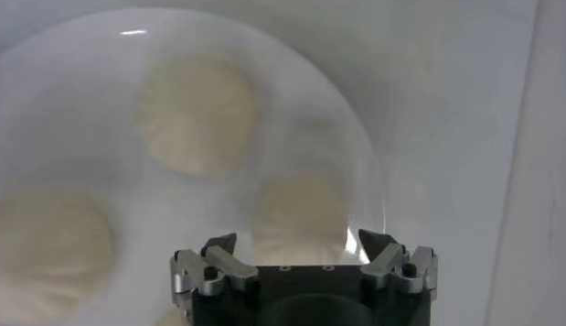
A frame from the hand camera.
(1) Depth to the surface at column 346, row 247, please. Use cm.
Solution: 25.8 cm.
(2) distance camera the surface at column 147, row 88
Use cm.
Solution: 21.1 cm.
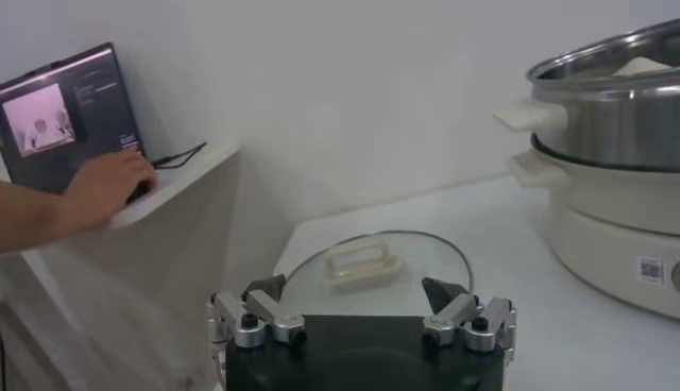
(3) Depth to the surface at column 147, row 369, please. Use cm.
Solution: 104.2 cm.
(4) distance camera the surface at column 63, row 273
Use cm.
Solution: 94.0 cm.
